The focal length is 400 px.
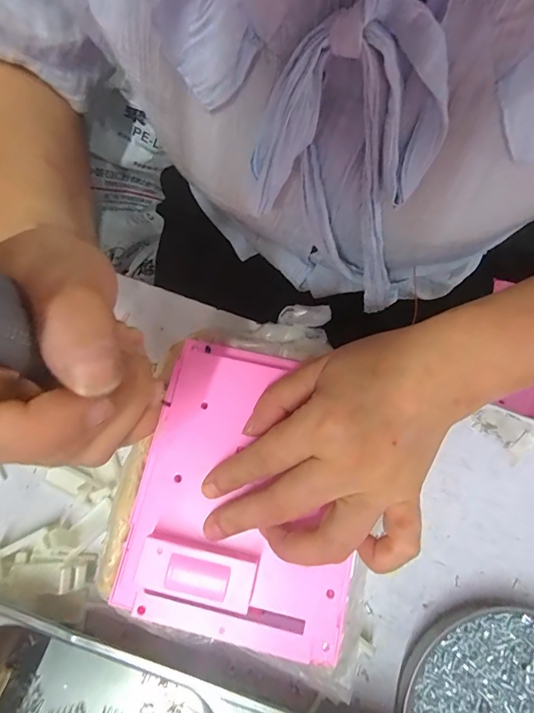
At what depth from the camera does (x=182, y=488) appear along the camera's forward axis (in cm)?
23.2

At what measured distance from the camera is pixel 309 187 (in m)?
0.22

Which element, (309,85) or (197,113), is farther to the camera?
(197,113)

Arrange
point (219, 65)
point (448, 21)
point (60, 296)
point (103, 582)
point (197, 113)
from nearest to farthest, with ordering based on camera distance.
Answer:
point (60, 296), point (448, 21), point (219, 65), point (197, 113), point (103, 582)

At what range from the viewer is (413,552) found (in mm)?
198

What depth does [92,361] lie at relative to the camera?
112 mm

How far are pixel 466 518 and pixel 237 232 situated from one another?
296 mm

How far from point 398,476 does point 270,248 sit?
212 mm

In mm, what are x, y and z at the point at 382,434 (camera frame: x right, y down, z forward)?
(56, 38, 196)

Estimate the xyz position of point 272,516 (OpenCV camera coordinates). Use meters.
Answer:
(0.003, 0.079, 0.199)

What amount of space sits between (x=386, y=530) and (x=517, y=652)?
13.4cm

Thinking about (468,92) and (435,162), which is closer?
(468,92)

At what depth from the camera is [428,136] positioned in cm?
19.0

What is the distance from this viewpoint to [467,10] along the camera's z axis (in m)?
0.15

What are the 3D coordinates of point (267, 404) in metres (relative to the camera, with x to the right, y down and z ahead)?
(0.001, 0.027, 0.228)

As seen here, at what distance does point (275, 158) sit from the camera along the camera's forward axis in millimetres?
188

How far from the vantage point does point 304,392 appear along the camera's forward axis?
0.733ft

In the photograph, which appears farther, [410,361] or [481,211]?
[481,211]

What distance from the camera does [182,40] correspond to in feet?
0.61

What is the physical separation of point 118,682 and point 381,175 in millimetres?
330

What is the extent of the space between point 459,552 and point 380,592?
6.1 cm

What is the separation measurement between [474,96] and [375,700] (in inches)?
13.22

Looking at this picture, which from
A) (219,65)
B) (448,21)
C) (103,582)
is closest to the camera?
(448,21)
